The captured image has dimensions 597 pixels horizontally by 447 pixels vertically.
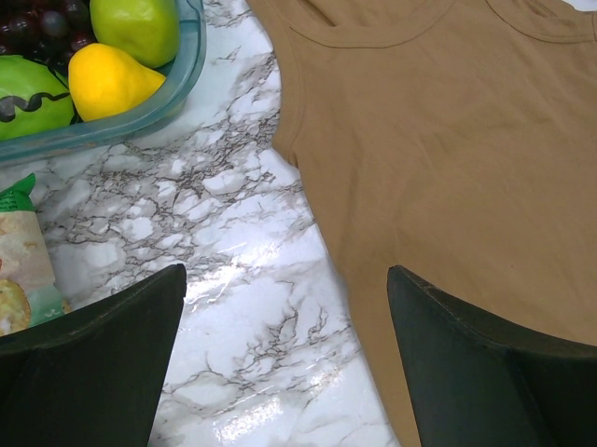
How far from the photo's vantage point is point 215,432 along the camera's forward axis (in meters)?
0.33

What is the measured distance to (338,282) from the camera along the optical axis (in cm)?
34.7

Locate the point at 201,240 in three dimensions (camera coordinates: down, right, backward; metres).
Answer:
(0.012, -0.095, -0.348)

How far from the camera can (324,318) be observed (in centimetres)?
34.3

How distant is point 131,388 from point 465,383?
8.8 cm

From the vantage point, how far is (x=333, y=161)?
0.35m

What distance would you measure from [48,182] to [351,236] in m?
0.30

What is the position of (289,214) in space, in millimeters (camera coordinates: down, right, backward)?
(-13, -11, -353)

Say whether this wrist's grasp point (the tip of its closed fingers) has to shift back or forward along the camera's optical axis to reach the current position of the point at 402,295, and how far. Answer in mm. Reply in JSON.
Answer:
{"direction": "back", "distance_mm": 19}

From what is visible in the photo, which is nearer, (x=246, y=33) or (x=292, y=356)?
(x=292, y=356)

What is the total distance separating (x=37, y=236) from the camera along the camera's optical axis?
293 millimetres

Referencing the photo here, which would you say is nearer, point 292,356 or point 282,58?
point 292,356

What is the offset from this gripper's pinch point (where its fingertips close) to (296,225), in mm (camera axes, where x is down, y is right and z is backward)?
(-21, 2, -202)

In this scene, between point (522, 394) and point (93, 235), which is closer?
point (522, 394)

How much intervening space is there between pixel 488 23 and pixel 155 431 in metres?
0.51

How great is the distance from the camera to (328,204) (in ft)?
1.14

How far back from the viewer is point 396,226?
1.124 feet

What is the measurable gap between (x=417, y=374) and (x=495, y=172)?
0.992 feet

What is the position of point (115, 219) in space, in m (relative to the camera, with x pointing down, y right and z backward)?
(-0.008, -0.178, -0.349)

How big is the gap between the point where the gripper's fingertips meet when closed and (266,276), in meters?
0.20

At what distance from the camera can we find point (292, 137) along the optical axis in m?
0.35

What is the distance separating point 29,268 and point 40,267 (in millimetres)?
10

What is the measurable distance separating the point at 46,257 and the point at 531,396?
344mm

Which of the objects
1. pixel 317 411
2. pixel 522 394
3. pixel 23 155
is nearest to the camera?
pixel 522 394

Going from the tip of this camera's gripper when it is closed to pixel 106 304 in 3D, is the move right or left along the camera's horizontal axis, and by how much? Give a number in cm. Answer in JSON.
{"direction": "left", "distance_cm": 4.8}

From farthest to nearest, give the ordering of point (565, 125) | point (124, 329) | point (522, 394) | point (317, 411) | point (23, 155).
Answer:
point (565, 125), point (317, 411), point (23, 155), point (124, 329), point (522, 394)

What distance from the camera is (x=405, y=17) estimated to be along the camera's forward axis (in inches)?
14.62
